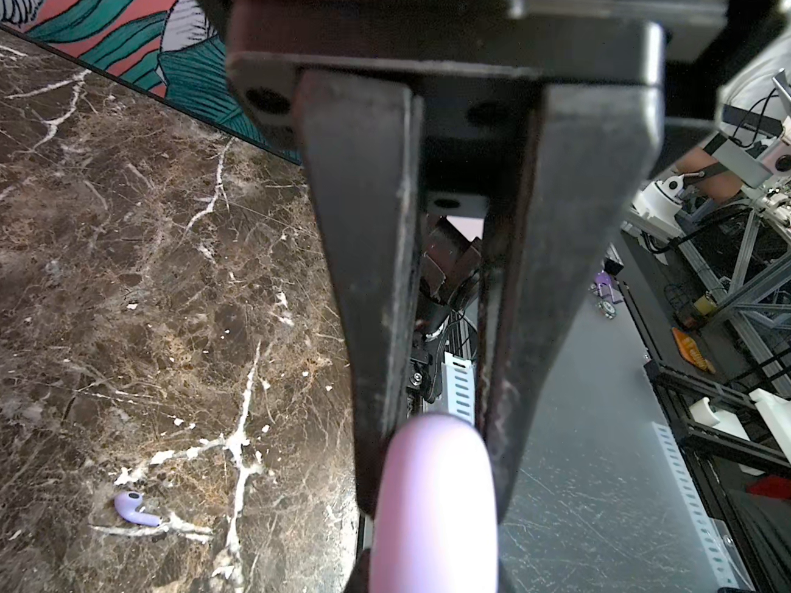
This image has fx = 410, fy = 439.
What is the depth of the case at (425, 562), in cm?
6.7
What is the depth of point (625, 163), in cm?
6.4
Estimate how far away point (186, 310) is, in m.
0.389
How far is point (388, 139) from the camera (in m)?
0.065
